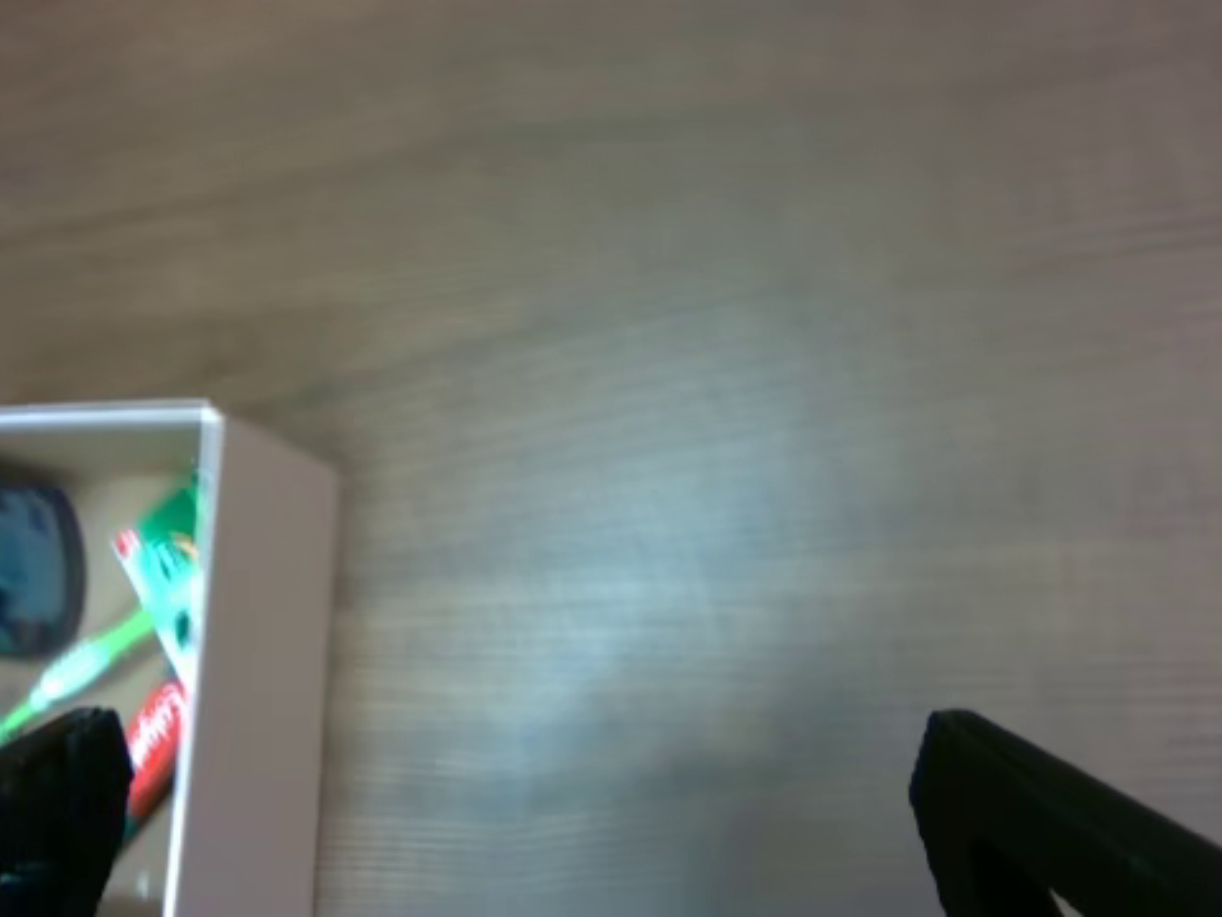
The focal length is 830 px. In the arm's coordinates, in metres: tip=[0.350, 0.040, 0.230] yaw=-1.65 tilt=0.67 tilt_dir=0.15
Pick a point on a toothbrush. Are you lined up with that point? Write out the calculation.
Toothbrush: at (100, 650)
Spot straight below the gripper: (620, 673)
Offset right in the image ~ -0.217 m
Offset up in the image ~ 0.008 m
Image right, in the arm's axes = (cos(yaw), sin(yaw)) = (cos(-1.65), sin(-1.65)) = (-0.079, -0.997)
Image up, in the arm's axes = (-sin(yaw), cos(yaw)) = (0.997, -0.079)
Move = offset right * image right + offset up * image up = -0.217 * (-0.079, -0.997) + 0.008 * (0.997, -0.079) = (0.025, 0.216) m
New position = tip + move = (0.350, 0.040) + (0.025, 0.216) = (0.375, 0.256) m
Length of the move = sqrt(0.025**2 + 0.216**2) = 0.217 m
Lined up (within 0.02 m)? 0.217 >= 0.02, so no
